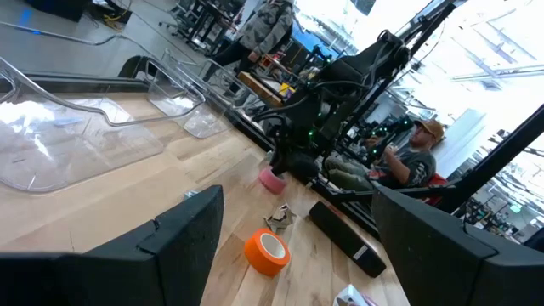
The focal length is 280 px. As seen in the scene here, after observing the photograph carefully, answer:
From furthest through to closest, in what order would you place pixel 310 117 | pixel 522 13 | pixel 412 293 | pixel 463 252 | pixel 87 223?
pixel 522 13, pixel 310 117, pixel 87 223, pixel 412 293, pixel 463 252

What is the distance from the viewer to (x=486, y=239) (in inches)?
2.56

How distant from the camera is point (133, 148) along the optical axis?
41.7 centimetres

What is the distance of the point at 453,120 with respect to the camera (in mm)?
4757

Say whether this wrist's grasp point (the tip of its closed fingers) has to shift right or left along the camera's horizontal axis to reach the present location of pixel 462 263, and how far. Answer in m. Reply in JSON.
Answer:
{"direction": "right", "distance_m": 0.033}

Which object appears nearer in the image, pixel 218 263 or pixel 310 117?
pixel 218 263

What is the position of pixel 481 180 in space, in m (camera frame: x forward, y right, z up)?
(0.690, 0.526, -0.064)

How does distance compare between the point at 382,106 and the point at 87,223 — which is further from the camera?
the point at 382,106

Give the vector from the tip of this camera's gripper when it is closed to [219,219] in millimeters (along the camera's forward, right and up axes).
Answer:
(-9, -30, -5)

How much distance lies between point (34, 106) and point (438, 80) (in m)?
5.556

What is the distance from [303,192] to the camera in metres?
0.742

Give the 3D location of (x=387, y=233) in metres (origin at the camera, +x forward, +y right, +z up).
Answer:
(0.094, 0.039, -0.027)

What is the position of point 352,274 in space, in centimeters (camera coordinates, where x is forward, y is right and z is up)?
(53.1, 15.2, -23.1)

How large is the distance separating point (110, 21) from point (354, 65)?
3808 mm

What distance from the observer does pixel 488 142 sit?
14.509 ft

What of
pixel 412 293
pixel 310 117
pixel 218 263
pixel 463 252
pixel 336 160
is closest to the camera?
pixel 463 252

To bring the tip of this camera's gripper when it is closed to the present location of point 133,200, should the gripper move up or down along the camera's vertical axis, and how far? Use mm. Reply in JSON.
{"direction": "down", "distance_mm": 35}

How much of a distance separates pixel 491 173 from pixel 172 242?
83.5cm

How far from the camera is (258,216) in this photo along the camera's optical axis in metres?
0.488

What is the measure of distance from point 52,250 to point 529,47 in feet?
18.209

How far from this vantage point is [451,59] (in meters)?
4.573

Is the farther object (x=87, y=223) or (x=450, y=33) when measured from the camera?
(x=450, y=33)

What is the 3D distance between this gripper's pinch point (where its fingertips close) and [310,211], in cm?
53.0

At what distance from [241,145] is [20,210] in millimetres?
521

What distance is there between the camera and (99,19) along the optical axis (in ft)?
10.344

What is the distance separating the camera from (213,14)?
13.981 feet

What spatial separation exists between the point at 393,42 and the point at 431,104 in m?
4.994
